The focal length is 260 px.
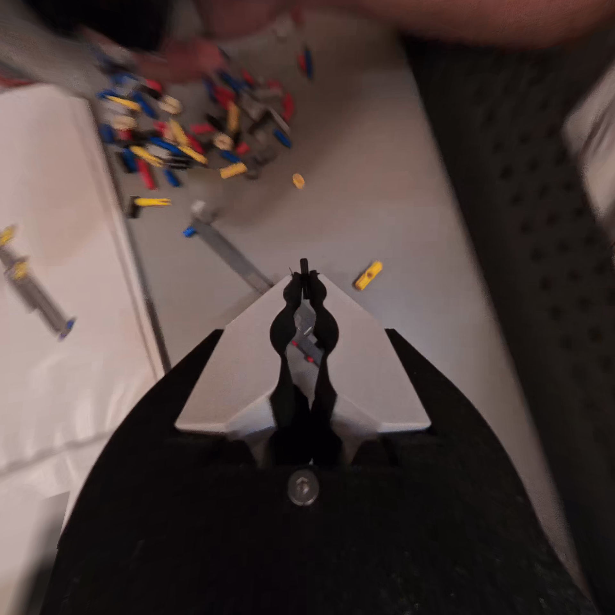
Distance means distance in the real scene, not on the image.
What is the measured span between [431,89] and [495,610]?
0.947 ft

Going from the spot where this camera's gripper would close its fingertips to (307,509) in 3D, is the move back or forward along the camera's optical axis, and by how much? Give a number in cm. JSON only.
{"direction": "back", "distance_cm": 10.6}

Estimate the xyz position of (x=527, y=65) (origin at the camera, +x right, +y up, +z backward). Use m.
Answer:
(0.179, 0.197, -0.210)

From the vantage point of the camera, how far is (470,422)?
0.07 meters

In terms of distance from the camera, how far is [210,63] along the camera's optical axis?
13.5 cm

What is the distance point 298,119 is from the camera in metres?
0.21

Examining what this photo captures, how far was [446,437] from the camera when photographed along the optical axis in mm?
62

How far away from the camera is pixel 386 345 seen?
9.0 centimetres

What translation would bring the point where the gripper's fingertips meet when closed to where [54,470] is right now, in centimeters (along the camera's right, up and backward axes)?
(-15.2, -11.2, -0.3)

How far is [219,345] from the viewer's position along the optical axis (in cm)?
8.9

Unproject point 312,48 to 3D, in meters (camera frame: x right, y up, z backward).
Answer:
(0.005, 0.221, -0.221)

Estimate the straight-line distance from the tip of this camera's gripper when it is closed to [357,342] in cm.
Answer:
7.0

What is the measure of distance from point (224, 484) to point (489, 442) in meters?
0.06

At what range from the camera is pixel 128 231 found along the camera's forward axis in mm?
189

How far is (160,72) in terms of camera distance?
0.13 meters

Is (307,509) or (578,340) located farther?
(578,340)

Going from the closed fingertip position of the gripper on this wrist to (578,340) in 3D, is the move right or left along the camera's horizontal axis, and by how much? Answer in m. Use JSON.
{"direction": "right", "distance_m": 0.190}

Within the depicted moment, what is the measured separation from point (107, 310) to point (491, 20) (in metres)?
0.34

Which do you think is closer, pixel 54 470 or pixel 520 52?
pixel 54 470

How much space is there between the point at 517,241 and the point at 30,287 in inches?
13.50

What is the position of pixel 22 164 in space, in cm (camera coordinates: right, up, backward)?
(-20.6, 10.4, -18.7)

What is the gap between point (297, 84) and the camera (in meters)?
0.21

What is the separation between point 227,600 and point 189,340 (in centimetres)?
16.2

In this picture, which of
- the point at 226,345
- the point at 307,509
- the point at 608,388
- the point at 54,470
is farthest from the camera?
the point at 608,388

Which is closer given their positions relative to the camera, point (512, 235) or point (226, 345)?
point (226, 345)

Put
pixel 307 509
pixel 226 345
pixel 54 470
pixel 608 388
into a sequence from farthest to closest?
pixel 608 388
pixel 54 470
pixel 226 345
pixel 307 509
